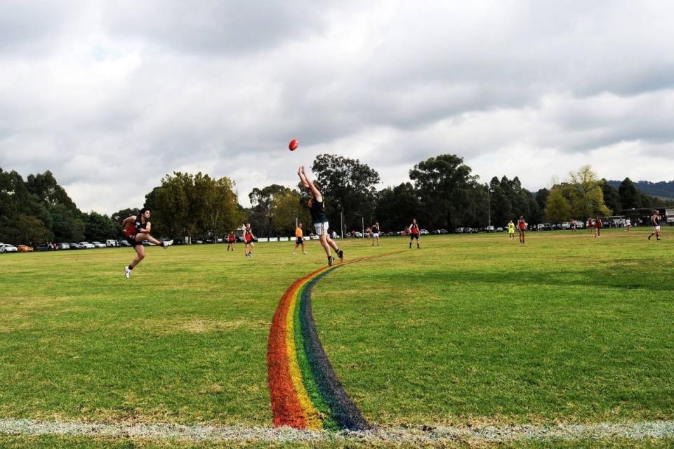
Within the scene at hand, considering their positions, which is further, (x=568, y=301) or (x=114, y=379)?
(x=568, y=301)

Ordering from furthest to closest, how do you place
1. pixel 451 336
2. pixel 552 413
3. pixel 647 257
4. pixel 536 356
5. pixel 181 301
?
pixel 647 257 > pixel 181 301 > pixel 451 336 > pixel 536 356 > pixel 552 413

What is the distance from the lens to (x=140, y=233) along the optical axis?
1459 centimetres

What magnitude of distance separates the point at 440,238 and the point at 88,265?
2018 inches

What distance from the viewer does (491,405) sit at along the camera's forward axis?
3490 millimetres

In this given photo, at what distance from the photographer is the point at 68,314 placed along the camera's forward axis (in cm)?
807

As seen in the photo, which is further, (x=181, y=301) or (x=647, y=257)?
(x=647, y=257)

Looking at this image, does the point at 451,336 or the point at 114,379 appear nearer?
the point at 114,379

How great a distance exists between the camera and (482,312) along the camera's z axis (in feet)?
23.1

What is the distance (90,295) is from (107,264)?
551 inches

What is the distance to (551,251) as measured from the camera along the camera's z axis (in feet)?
73.9

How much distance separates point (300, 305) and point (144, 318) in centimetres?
261

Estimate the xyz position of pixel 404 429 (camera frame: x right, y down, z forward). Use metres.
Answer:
(0.46, 1.40, 3.15)

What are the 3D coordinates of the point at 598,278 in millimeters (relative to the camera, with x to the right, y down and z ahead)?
(6236, 1281, 11008)

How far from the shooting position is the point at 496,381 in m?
4.00

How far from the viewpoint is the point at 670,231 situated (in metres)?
54.5

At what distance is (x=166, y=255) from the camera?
37094 millimetres

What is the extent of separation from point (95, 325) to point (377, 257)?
16377mm

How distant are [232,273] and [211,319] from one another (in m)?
8.66

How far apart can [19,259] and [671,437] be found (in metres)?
45.0

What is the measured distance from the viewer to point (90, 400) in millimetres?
3840

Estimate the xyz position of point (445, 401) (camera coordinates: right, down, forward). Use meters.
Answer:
(0.84, 1.38, 3.58)

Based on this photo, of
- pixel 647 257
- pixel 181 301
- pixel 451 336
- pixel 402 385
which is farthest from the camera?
pixel 647 257
